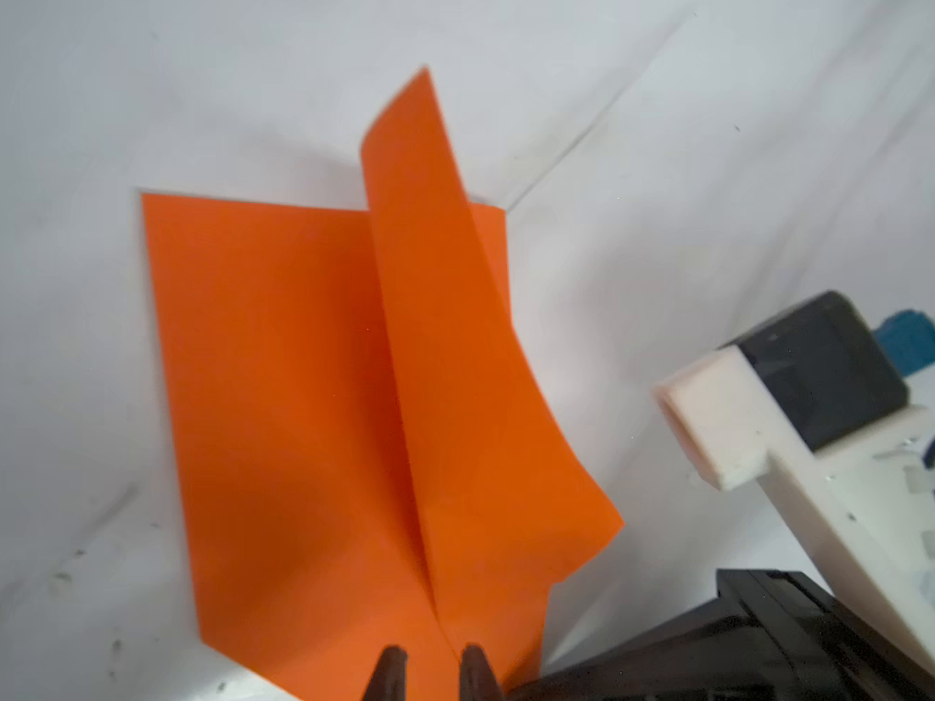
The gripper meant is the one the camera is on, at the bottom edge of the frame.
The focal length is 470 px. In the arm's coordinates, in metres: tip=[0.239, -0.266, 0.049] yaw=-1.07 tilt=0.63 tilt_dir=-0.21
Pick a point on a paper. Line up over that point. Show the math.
Paper: at (291, 406)
Where the gripper would land: (361, 602)
Error right in the picture ≈ -0.020 m
Error up in the picture ≈ 0.052 m
Picture right, in the arm's axes = (cos(yaw), sin(yaw)) = (cos(-1.07), sin(-1.07)) = (0.480, -0.877)
Picture up, in the arm's axes = (-sin(yaw), cos(yaw)) = (0.877, 0.480)
Move = error right · picture right + error up · picture up = -0.020 · (0.480, -0.877) + 0.052 · (0.877, 0.480) = (0.036, 0.042) m
New position = tip + move = (0.239, -0.266) + (0.036, 0.042) = (0.275, -0.224) m
Distance to move = √(0.036² + 0.042²) = 0.055 m
Lined up to begin with (within 0.02 m)? 0.055 ≥ 0.02, so no
